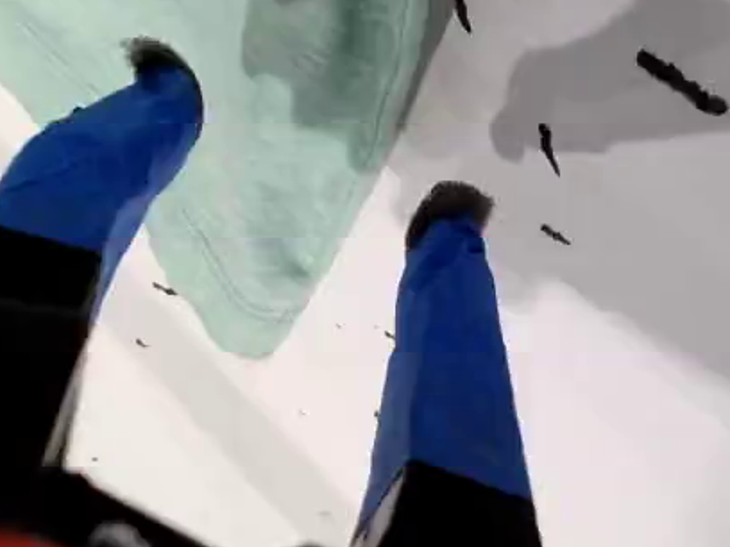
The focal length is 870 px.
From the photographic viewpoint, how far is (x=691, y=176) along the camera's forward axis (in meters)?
0.14

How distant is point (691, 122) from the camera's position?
131 millimetres

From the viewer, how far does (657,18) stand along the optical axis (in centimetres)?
12.6

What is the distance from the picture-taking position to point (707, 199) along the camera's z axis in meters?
0.14

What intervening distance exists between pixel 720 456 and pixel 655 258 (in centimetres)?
4.3

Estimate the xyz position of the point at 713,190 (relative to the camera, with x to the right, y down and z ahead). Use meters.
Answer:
(0.054, -0.013, 0.135)

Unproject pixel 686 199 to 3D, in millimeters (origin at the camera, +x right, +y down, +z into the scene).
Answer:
(51, -12, 138)

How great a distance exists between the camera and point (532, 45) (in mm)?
140

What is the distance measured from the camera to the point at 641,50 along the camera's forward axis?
0.13 metres

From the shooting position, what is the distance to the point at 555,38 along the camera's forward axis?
0.14 metres

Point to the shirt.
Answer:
(254, 295)

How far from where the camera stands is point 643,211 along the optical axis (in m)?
0.14
